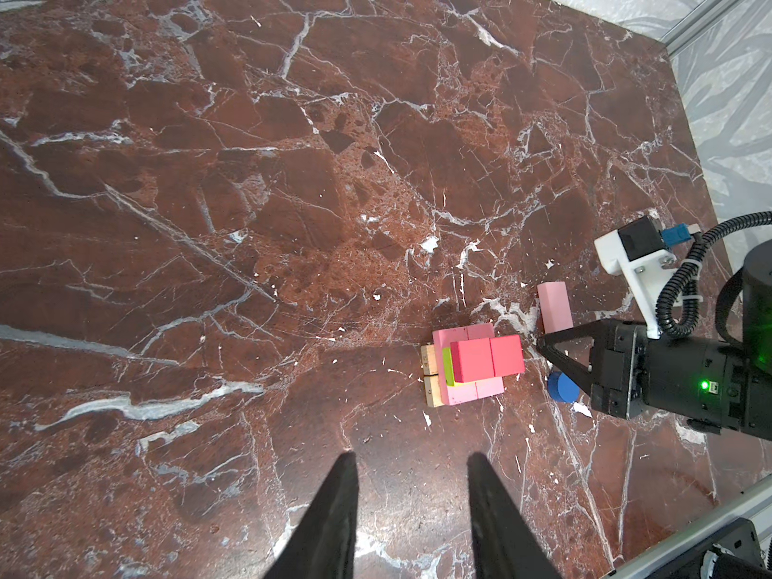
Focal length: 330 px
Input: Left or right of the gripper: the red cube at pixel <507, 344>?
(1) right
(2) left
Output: 1
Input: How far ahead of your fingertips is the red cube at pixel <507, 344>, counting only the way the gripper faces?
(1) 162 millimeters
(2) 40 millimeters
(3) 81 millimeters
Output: 1
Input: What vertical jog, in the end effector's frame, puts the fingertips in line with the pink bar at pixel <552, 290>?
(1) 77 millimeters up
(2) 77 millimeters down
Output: 2
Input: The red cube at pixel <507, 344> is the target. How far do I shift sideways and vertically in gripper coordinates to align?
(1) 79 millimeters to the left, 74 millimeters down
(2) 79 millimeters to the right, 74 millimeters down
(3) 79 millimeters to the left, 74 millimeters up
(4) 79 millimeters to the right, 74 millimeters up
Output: 2
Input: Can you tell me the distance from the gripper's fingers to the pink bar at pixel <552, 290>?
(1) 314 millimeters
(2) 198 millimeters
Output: 1
